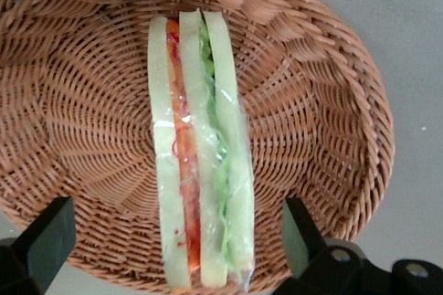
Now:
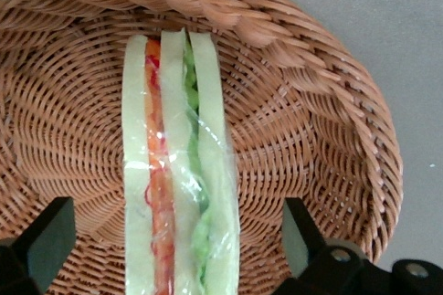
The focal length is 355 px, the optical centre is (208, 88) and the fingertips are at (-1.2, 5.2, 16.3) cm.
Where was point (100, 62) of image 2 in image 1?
[125, 43]
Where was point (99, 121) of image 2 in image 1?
[124, 97]
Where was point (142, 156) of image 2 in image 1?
[168, 117]
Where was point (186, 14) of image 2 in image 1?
out of view
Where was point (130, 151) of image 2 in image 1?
[158, 112]
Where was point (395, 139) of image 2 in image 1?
[384, 95]
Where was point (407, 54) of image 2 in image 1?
[395, 26]
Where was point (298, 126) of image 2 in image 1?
[301, 94]
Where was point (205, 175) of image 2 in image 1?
[223, 131]
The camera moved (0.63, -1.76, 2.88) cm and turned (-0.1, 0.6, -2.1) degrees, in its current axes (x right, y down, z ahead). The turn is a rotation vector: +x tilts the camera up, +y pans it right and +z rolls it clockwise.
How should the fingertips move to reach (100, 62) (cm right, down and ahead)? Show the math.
Match in image 1: (125, 43)
Lens distortion: small
Corrected for the turn = (125, 43) rotated by (0.1, -0.6, 2.1) degrees = (123, 39)
Shift in x = 123 - 100 = 23 px
Pixels from centre = 123 - 208 = -85 px
Depth = (focal length * move right - pixels from centre * move ahead) / shift = (355 * 0.63 - (-85) * 2.88) / 23 = (223.65 - (-244.8)) / 23 = 468.45 / 23 = 20.4 cm
Right of the camera = (x - centre x) * depth / focal length = (100 - 208) * 20.4 / 355 = -6.2 cm
Down from the camera = (y - centre y) * depth / focal length = (62 - 88) * 20.4 / 355 = -1.5 cm
From the fingertips = (right, down, depth) - fingertips = (-6.2, -1.5, 20.4) - (-1.2, 5.2, 16.3) = (-5.0, -6.7, 4.1) cm
Between the fingers? no
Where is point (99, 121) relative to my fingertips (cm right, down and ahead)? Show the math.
Match in image 1: (124, 97)
Lens distortion: small
Corrected for the turn = (124, 97) rotated by (0.1, -0.6, 2.1) degrees = (120, 93)
Shift in y = 93 - 121 = -28 px
Pixels from centre = 93 - 88 = 5 px
Depth = (focal length * move down - pixels from centre * move ahead) / shift = (355 * (-1.76) - 5 * 2.88) / (-28) = (-624.8 - 14.4) / (-28) = -639.2 / (-28) = 22.8 cm
Right of the camera = (x - centre x) * depth / focal length = (99 - 208) * 22.8 / 355 = -7.0 cm
Down from the camera = (y - centre y) * depth / focal length = (121 - 88) * 22.8 / 355 = 2.1 cm
From the fingertips = (right, down, depth) - fingertips = (-7.0, 2.1, 22.8) - (-1.2, 5.2, 16.3) = (-5.8, -3.1, 6.5) cm
Between the fingers? no
